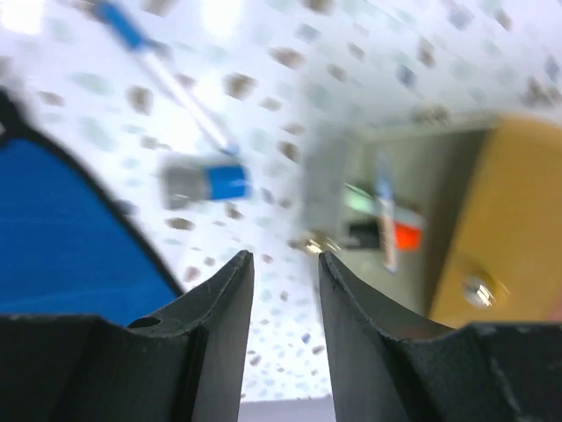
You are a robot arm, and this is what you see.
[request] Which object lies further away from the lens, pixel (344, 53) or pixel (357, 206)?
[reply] pixel (357, 206)
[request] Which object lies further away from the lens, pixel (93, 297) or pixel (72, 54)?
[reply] pixel (93, 297)
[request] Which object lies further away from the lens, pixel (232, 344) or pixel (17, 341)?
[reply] pixel (232, 344)
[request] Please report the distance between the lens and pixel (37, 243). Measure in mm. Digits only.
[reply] 265
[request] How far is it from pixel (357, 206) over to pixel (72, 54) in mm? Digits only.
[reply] 231
